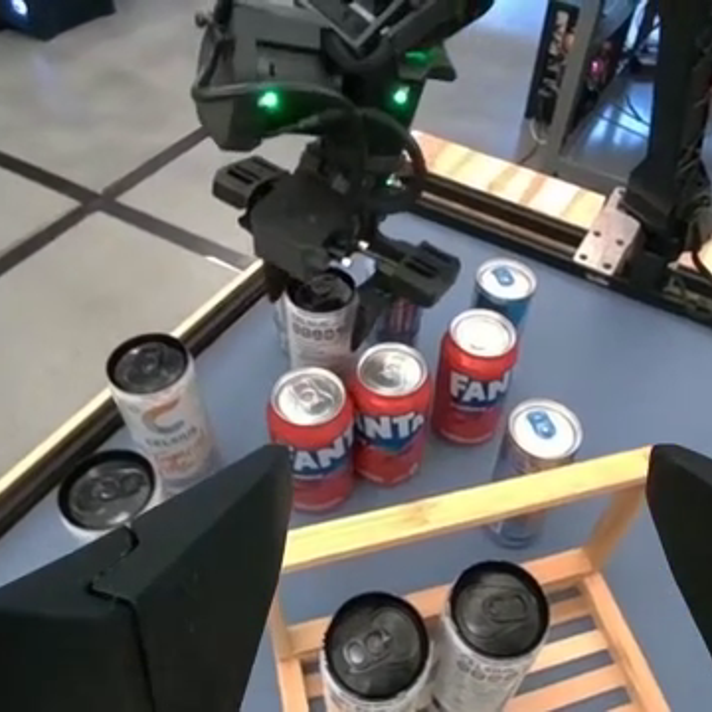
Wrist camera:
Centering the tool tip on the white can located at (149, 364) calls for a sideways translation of 0.192 m to the left.
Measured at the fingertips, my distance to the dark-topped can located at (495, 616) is 0.258 m.
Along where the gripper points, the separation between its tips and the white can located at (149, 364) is 0.315 m.
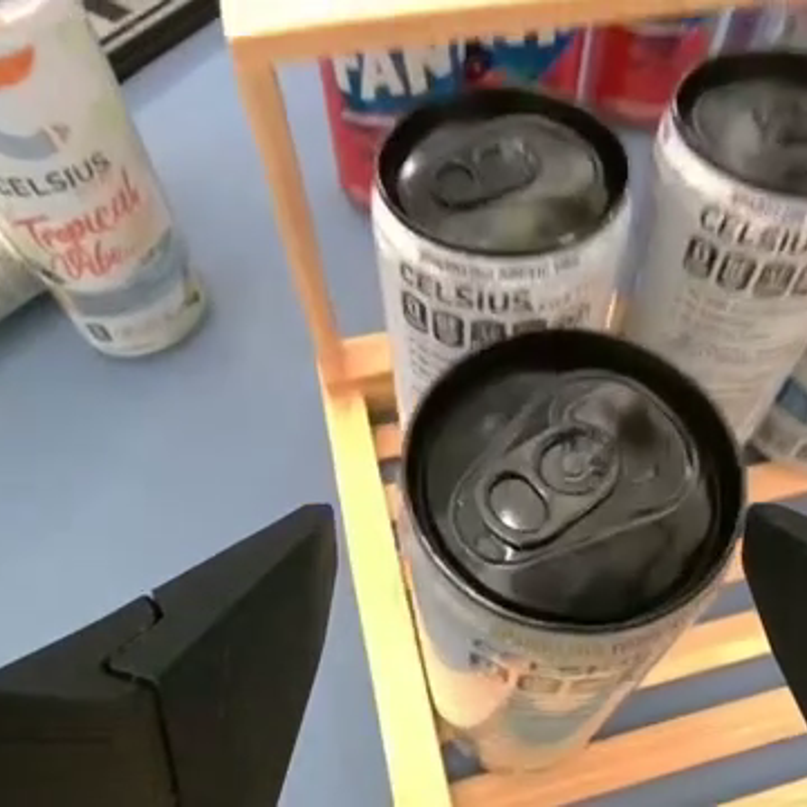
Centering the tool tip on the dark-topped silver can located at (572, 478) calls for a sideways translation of 0.005 m to the right.
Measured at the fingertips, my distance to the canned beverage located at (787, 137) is 0.112 m.
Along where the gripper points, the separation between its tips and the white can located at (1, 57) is 0.132 m.
